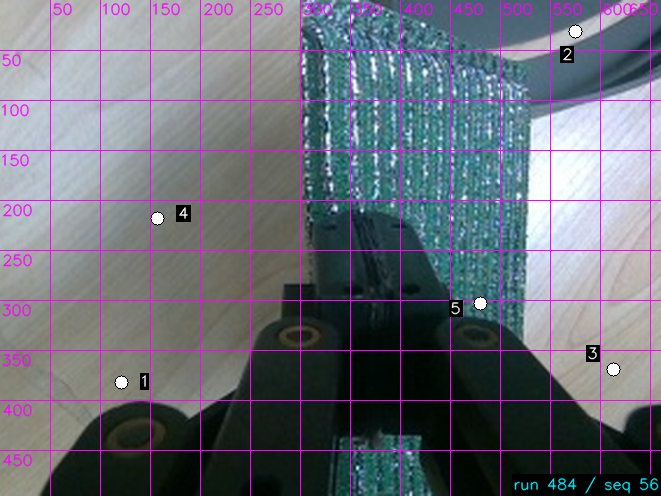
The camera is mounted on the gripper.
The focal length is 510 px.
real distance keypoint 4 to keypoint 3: 225 mm
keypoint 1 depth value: 213 mm
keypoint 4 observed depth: 210 mm
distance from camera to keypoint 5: 167 mm
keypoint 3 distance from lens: 249 mm
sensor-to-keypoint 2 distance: 232 mm
